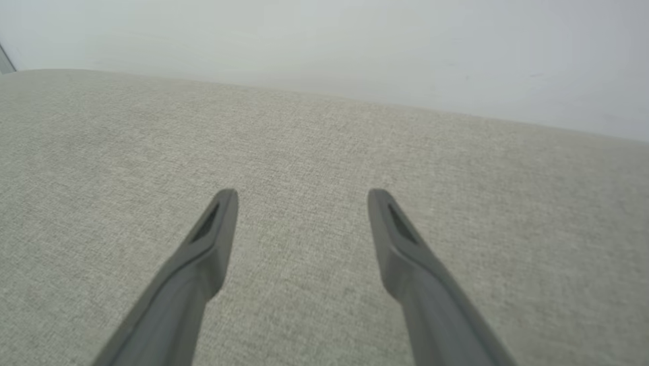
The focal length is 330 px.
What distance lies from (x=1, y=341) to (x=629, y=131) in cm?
56.0

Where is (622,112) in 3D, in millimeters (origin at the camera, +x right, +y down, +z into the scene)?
(325, -77, 369)

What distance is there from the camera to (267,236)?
17.7 cm

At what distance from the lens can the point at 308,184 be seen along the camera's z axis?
0.687 feet

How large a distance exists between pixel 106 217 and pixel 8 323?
0.070m

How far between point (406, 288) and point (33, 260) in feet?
0.659

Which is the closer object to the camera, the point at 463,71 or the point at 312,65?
the point at 463,71

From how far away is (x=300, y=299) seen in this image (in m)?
0.149

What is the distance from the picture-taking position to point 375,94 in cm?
45.4

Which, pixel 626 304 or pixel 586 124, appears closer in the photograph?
pixel 626 304

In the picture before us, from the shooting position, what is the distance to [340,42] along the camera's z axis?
1.401ft

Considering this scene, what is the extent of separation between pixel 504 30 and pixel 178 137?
0.350m

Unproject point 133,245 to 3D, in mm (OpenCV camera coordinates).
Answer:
(-105, 34, 173)

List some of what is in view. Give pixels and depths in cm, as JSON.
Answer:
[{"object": "pale wall", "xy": [341, 14], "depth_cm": 40.4}]

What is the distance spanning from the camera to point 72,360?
0.423ft

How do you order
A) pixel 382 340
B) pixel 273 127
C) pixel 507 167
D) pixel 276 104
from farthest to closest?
pixel 276 104, pixel 273 127, pixel 507 167, pixel 382 340

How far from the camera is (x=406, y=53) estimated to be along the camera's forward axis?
408mm

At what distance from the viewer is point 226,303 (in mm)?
148
